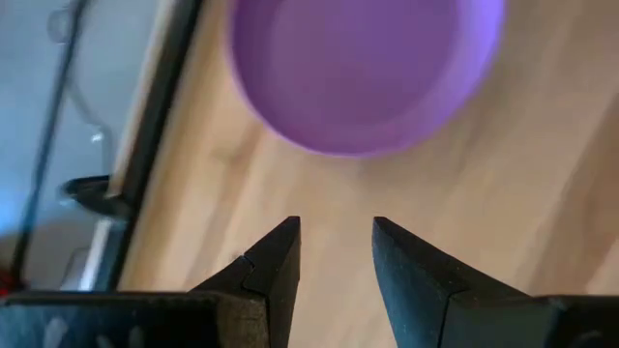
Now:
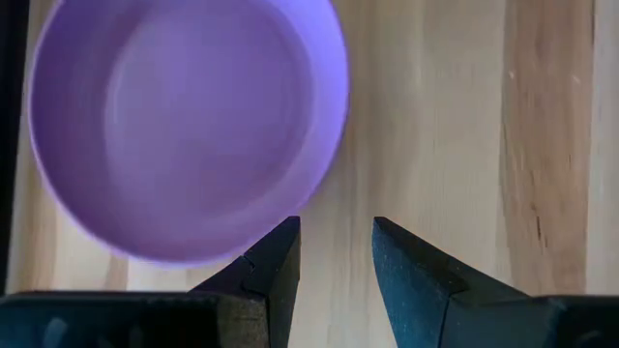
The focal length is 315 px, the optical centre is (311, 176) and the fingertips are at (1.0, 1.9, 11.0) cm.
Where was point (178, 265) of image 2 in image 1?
[302, 147]
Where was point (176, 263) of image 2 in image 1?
[302, 145]
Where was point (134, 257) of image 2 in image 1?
[272, 128]
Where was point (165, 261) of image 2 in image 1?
[293, 141]
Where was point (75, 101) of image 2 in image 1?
out of view
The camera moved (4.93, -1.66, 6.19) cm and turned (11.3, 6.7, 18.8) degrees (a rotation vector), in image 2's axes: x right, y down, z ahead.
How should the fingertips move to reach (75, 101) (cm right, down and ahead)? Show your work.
In image 1: out of view, so can't triangulate
Depth ≈ 20.1 cm
Right of the camera ≈ -15.3 cm
Down from the camera ≈ -4.9 cm
From the fingertips = (right, down, depth) − fingertips = (-15.3, -4.9, 20.1) − (1.0, 1.9, 11.0) = (-16.3, -6.8, 9.1) cm
Is that point where the fingertips would close? no
